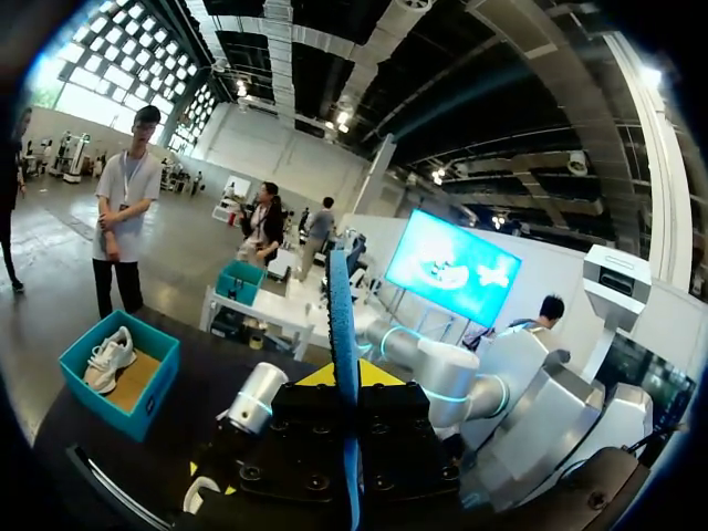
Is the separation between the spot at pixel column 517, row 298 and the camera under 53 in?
nope
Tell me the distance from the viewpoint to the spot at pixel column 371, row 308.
The camera is 461.5 cm from the spot at pixel column 371, row 308.
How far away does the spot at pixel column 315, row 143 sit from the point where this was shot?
About 730.9 cm.
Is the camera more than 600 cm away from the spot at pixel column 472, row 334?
nope
